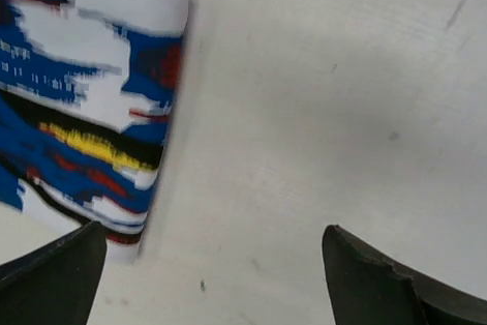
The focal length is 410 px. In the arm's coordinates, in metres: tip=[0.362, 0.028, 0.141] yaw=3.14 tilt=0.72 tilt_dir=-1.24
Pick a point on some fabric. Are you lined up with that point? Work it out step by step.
Fabric: at (39, 54)
Going straight down, the gripper lands at: (271, 178)
Gap right in the image ~ -0.157 m
Gap up in the image ~ 0.079 m
Image right, in the arm's axes = (cos(yaw), sin(yaw)) = (cos(3.14), sin(3.14)) = (-1.000, 0.002)
Image up, in the arm's axes = (-sin(yaw), cos(yaw)) = (-0.002, -1.000)
Move = gap right * image right + gap up * image up = -0.157 * (-1.000, 0.002) + 0.079 * (-0.002, -1.000) = (0.157, -0.079) m
Goal = tip + move = (0.362, 0.028) + (0.157, -0.079) = (0.519, -0.051) m
Distance to move = sqrt(0.157**2 + (-0.079)**2) = 0.176 m
Lined up (within 0.02 m)? 0.176 >= 0.02, so no
